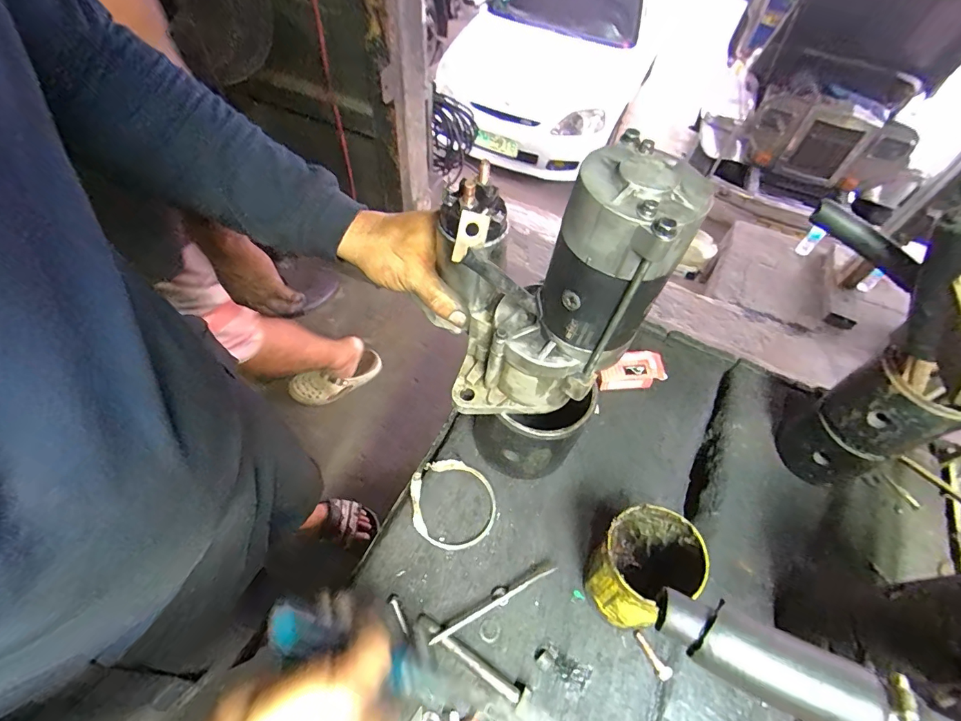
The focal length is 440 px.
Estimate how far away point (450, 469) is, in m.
0.45
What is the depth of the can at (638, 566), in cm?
38.8
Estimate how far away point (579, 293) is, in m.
0.29
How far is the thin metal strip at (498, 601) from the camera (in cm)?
41.3
